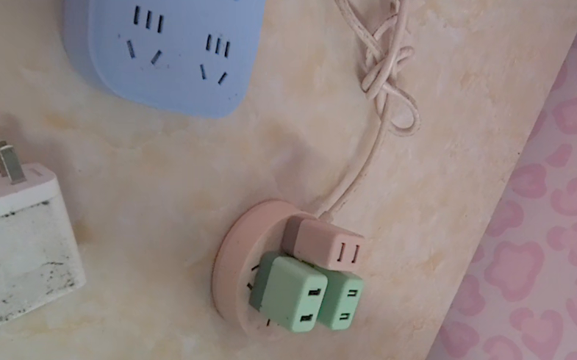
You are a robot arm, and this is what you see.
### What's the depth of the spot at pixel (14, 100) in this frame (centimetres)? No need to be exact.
25 centimetres

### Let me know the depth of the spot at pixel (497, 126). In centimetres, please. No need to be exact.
63 centimetres

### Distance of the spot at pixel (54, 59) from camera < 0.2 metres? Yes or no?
no

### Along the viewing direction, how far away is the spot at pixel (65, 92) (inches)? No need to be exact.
10 inches

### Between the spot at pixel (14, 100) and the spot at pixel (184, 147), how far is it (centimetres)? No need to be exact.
10 centimetres

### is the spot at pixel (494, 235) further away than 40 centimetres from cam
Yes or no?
yes

